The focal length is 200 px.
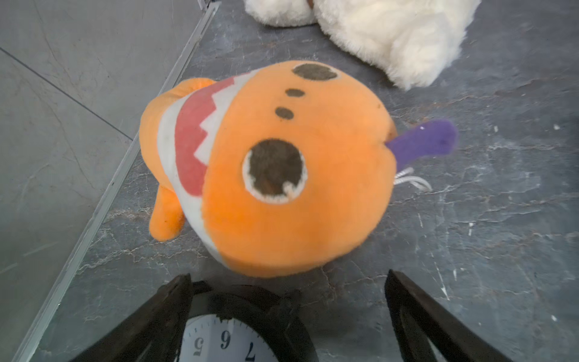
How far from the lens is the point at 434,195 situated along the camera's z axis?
5.83 inches

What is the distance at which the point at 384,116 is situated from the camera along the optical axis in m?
0.094

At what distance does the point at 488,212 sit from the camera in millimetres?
138

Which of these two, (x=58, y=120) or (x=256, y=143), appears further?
(x=58, y=120)

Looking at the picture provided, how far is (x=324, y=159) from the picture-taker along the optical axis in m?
0.079

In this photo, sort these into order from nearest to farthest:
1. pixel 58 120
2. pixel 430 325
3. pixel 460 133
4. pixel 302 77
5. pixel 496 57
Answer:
pixel 430 325 → pixel 302 77 → pixel 460 133 → pixel 496 57 → pixel 58 120

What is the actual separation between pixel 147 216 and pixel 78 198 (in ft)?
0.406

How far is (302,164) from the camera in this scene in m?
0.078

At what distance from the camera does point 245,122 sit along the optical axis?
8.5 cm

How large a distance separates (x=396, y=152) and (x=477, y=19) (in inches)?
9.07

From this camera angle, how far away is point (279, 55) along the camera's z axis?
228mm

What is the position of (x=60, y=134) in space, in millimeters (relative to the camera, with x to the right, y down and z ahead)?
(-237, -37, 209)

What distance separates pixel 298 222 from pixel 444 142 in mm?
78

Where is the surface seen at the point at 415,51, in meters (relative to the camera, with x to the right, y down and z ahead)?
(0.091, -0.083, 0.147)

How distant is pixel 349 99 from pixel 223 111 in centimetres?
5.6

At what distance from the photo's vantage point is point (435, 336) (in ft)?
0.204

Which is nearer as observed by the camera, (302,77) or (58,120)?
(302,77)

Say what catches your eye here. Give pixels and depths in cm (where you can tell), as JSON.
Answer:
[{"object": "orange stuffed toy", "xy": [282, 171]}, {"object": "white clock dial", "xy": [225, 341], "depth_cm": 10.1}]
